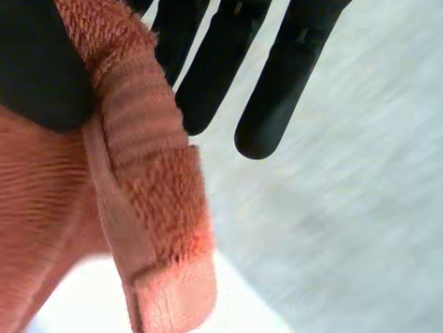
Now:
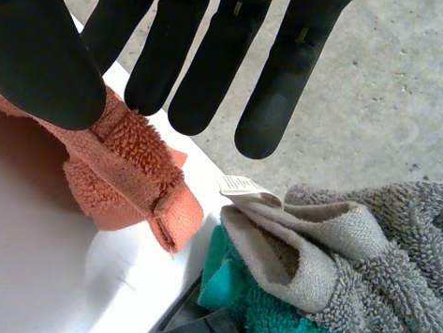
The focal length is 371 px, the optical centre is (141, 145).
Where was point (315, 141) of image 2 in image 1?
[312, 332]
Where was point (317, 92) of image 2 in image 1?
[309, 284]
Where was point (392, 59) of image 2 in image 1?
[379, 258]
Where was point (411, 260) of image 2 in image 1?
out of view
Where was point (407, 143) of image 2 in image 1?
out of view
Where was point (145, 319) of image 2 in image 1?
out of view
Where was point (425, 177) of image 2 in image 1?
out of view
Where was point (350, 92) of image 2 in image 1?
[342, 286]
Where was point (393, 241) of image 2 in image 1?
out of view
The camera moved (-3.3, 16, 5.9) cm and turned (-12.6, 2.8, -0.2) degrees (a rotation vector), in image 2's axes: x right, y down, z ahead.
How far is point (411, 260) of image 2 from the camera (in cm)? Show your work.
Match in image 1: out of view, so can't triangulate
Depth ≈ 15.9 cm
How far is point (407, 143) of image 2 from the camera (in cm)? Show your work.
Match in image 1: out of view, so can't triangulate
Depth ≈ 51.5 cm
